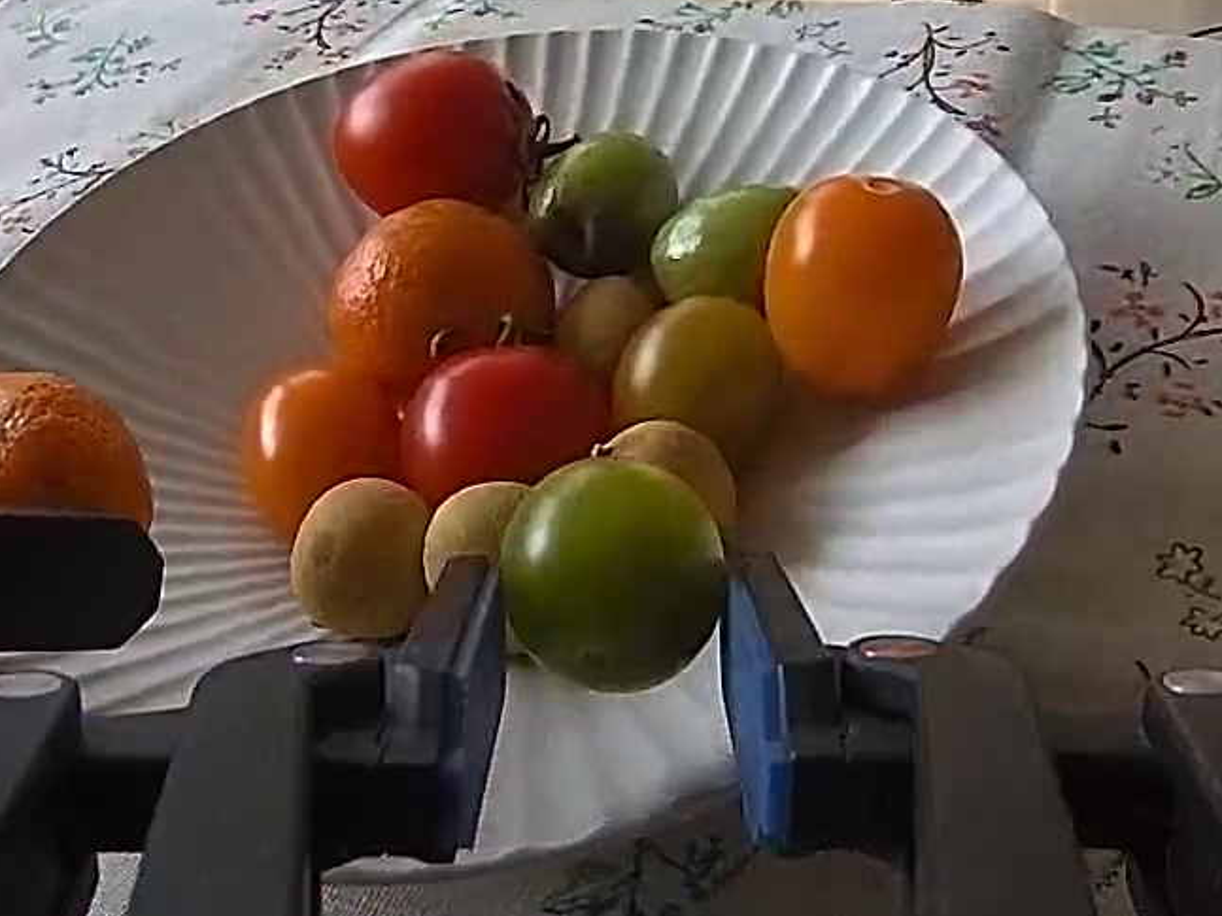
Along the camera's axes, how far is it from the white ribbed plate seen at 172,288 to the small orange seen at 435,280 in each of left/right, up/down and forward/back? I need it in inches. right: 1.8, up: 0.1, back: 1.0
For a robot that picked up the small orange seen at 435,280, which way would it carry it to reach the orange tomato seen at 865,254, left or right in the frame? right
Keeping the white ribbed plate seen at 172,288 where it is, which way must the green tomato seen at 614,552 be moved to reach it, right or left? left
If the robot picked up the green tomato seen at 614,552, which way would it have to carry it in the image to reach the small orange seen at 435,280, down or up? up
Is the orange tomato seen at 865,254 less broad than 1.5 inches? yep
